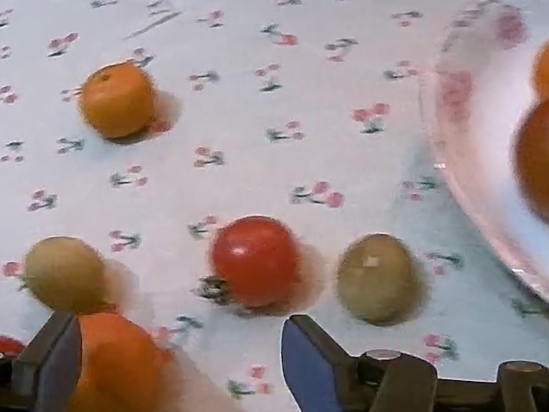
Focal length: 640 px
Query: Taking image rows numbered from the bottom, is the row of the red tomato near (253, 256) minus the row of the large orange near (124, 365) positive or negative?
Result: Positive.
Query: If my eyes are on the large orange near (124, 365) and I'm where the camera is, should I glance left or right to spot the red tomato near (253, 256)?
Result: Right.
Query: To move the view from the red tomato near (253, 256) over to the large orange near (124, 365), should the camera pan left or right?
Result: Left.
